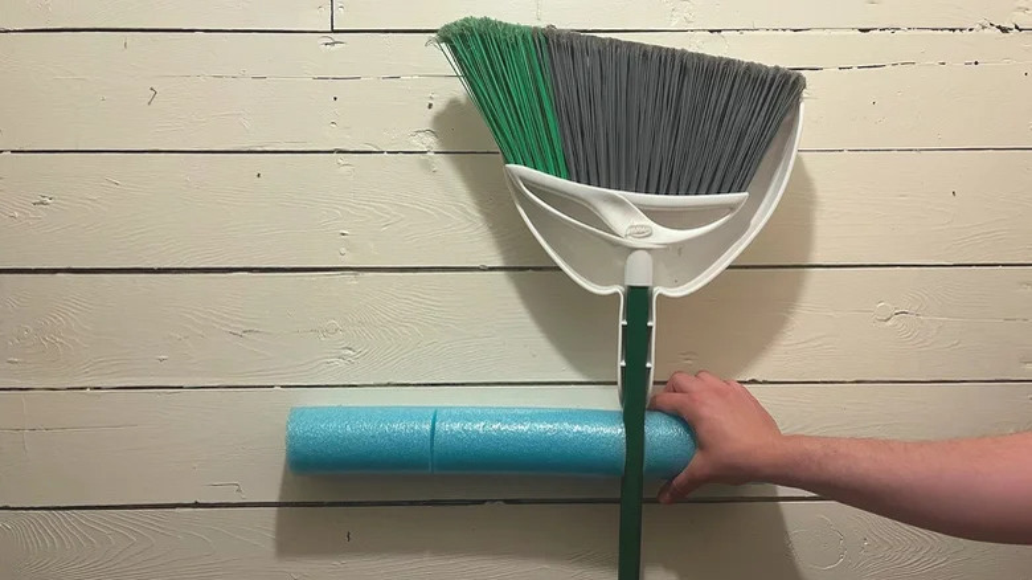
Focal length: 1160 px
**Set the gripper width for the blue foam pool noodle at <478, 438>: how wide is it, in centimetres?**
Just about 6.0 centimetres.

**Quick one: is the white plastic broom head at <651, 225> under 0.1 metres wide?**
no

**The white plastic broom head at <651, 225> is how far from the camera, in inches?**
Approximately 43.0 inches.

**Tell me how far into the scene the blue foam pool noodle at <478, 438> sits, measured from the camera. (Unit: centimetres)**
The blue foam pool noodle at <478, 438> sits about 109.7 centimetres away.

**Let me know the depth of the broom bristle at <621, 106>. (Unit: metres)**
I'd estimate 1.093 metres.

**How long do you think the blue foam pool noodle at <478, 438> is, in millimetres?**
Approximately 384 millimetres.

